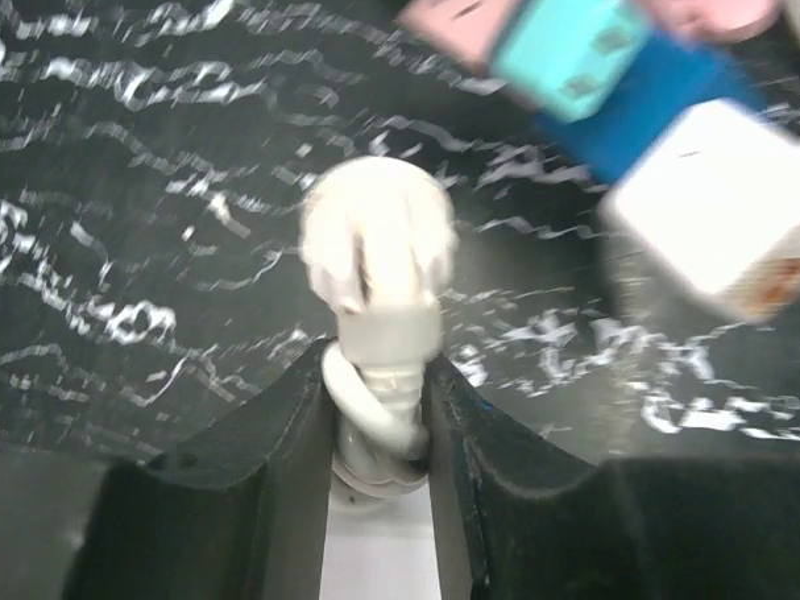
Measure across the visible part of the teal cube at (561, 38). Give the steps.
Real size ≈ 4.5 cm
Edge pixels: (520, 11), (620, 77)
Size in the image = √((620 - 520)² + (77 - 11)²) = 120 px
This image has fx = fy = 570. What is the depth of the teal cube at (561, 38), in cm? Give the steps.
Distance from the camera = focal length × real size / size in the image = 570 × 4.5 / 120 = 21.4 cm
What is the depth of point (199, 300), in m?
0.353
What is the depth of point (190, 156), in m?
0.370
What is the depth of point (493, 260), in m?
0.343
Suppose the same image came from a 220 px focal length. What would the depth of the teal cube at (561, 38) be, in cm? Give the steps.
Distance from the camera = focal length × real size / size in the image = 220 × 4.5 / 120 = 8.2 cm
